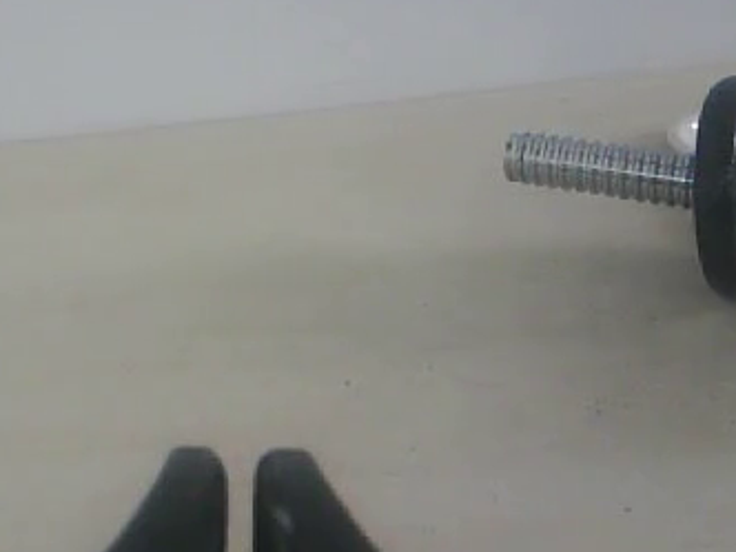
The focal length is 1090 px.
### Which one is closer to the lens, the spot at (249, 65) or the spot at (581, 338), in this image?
spot at (581, 338)

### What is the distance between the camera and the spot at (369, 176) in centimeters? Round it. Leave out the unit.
61

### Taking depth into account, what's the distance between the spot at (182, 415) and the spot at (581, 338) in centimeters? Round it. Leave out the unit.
17

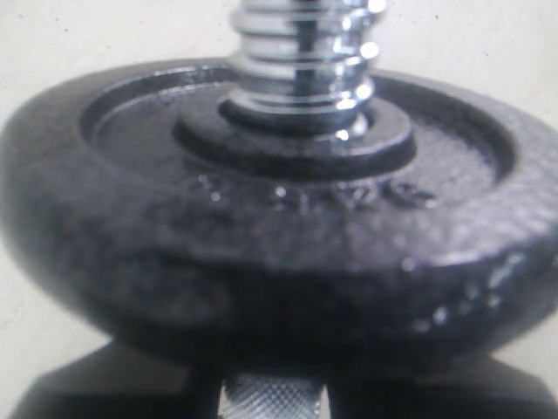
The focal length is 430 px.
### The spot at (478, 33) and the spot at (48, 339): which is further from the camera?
spot at (478, 33)

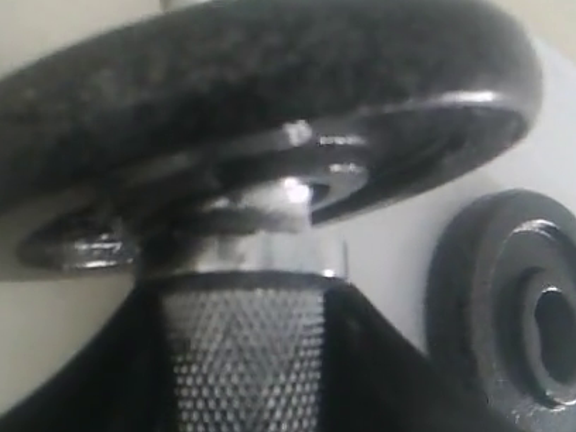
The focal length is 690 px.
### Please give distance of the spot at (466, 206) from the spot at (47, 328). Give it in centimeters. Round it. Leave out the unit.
12

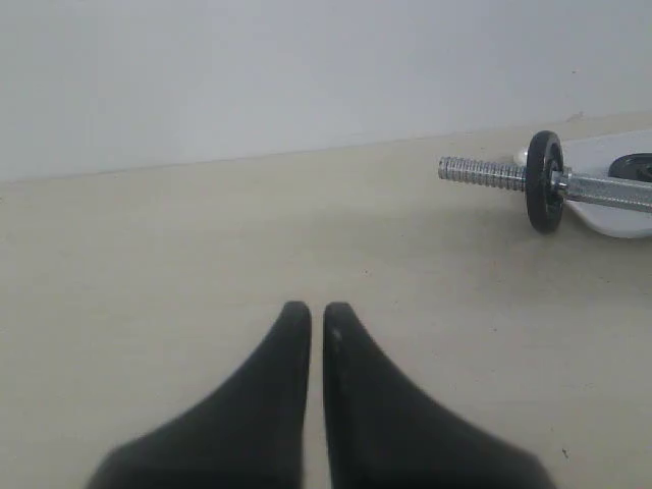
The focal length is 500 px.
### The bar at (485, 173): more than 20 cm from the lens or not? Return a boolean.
true

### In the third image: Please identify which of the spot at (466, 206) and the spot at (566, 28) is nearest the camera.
spot at (466, 206)

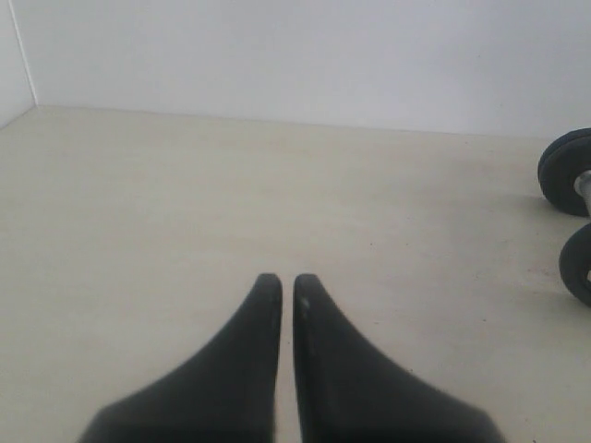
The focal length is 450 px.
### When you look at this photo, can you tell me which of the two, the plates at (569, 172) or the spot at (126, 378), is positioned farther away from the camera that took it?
plates at (569, 172)

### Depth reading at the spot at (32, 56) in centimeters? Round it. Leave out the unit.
67

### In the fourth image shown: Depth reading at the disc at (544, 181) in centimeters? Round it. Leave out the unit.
43

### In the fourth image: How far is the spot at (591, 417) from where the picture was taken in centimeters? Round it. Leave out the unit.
30

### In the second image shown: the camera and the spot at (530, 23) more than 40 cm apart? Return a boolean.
false

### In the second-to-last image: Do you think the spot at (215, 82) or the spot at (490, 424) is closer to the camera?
spot at (490, 424)

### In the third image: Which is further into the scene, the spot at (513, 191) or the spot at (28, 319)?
spot at (513, 191)

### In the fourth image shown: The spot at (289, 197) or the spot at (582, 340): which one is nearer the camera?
spot at (582, 340)

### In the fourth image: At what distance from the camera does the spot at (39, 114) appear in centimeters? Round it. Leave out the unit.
65

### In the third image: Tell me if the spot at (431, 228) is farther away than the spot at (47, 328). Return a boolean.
true

